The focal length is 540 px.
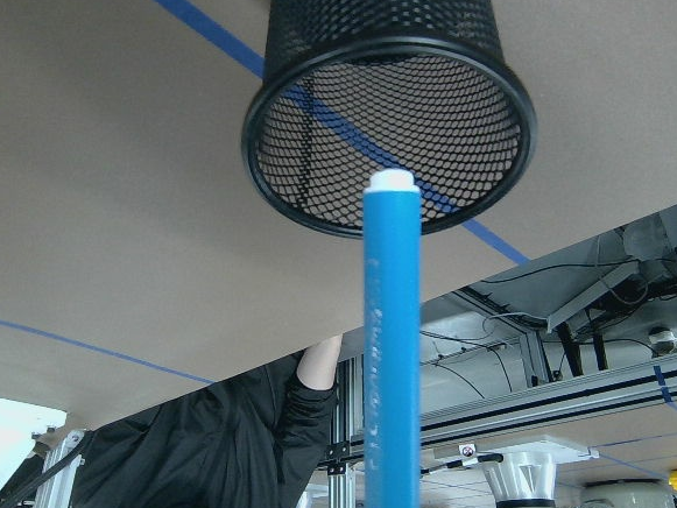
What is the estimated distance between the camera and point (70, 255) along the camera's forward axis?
40.4 cm

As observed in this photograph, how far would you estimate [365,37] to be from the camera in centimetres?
13.4

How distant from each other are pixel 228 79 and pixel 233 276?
20.0 centimetres

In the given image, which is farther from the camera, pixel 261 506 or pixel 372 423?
pixel 261 506

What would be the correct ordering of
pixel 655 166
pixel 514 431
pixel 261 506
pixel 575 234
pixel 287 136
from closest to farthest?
pixel 287 136, pixel 655 166, pixel 575 234, pixel 514 431, pixel 261 506

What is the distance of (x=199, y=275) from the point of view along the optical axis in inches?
16.92

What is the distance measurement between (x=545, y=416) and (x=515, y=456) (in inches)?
6.08

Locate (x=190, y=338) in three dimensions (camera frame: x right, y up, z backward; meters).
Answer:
(-0.148, -0.085, -0.540)

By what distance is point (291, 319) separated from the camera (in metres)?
0.500

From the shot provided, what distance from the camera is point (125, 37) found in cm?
24.3

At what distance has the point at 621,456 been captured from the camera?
102.0 cm

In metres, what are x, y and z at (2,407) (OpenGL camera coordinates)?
(-0.459, -0.210, -0.736)

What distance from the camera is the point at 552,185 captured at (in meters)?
0.332

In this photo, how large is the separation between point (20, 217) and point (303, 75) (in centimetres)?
30.0

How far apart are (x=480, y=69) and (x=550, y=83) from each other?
145 millimetres

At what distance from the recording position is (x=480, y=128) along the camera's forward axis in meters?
0.196

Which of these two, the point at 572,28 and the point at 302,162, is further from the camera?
the point at 572,28

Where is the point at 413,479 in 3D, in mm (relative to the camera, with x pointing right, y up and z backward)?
(17, -53, -125)

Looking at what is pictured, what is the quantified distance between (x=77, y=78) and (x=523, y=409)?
31.95 inches

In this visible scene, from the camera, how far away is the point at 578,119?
0.284 m

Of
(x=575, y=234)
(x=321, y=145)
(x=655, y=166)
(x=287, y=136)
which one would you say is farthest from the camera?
(x=575, y=234)

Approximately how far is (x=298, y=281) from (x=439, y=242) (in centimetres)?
12.0

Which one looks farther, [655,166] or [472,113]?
[655,166]
